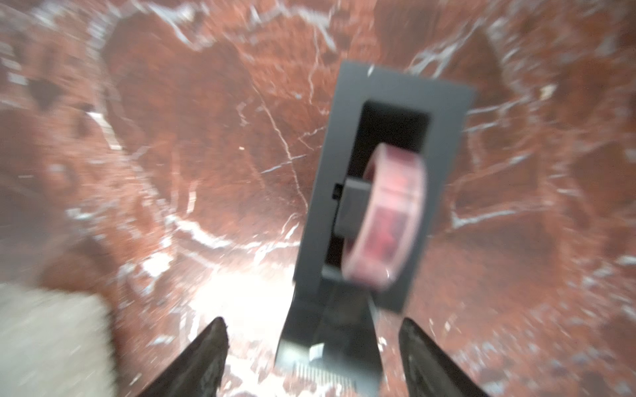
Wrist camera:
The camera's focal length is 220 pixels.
* **deeper of the spot at (135,89) and the spot at (547,157):** The spot at (135,89).
* **lens-to-spot at (344,25) distance:** 12.2 centimeters.
* **the spot at (562,90) depth value:** 11.3 centimeters.
